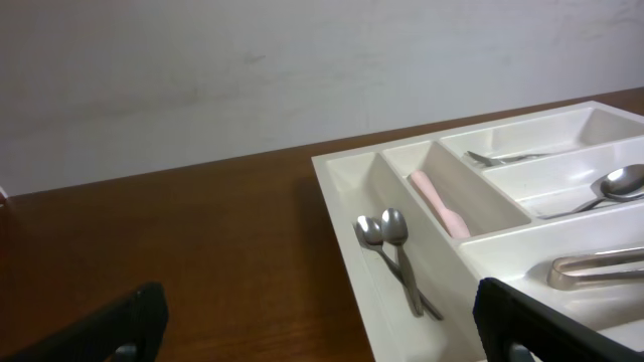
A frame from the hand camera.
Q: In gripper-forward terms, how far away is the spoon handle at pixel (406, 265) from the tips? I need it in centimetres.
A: 18.1 centimetres
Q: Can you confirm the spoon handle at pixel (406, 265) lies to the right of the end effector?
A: yes
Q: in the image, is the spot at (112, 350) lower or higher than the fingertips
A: lower
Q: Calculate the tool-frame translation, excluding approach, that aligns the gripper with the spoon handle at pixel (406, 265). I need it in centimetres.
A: right 8.2 centimetres, then down 14.4 centimetres
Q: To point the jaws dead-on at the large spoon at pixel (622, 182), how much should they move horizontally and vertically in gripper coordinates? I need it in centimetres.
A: right 33.6 centimetres, then down 8.8 centimetres
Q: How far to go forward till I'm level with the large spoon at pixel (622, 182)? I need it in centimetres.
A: 25.5 centimetres
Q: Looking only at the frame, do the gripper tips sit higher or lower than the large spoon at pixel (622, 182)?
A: lower
